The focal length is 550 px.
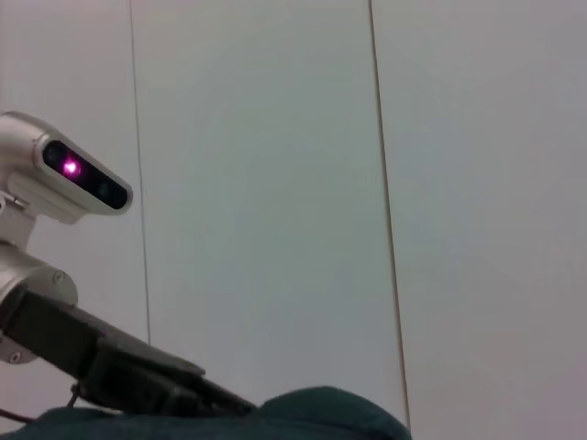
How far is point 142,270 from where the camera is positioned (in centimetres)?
70.4

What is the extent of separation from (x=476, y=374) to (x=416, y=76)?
249 mm

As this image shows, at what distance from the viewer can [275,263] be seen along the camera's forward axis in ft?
1.867

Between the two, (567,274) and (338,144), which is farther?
(338,144)

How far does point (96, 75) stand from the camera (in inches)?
30.06

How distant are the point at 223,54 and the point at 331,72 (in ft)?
0.494

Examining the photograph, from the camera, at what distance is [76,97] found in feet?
2.610

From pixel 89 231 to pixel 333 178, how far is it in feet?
1.359

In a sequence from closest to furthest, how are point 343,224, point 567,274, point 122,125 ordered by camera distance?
point 567,274, point 343,224, point 122,125

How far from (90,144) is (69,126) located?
62 mm

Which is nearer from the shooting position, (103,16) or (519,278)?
(519,278)

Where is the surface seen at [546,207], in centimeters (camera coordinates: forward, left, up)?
(41.1, -18.1, 1.1)

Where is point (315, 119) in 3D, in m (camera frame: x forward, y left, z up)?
(0.537, -0.015, 0.099)

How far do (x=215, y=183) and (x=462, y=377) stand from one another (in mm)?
330

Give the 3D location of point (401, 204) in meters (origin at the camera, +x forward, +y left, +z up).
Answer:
(0.481, -0.088, 0.015)

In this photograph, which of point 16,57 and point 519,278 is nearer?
point 519,278

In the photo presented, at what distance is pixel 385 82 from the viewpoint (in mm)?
489

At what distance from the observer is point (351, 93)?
1.675ft

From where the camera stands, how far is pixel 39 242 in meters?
0.861

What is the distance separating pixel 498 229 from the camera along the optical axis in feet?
1.418

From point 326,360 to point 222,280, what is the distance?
0.156m

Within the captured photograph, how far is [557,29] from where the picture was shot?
1.328ft

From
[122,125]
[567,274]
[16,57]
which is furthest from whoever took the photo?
[16,57]
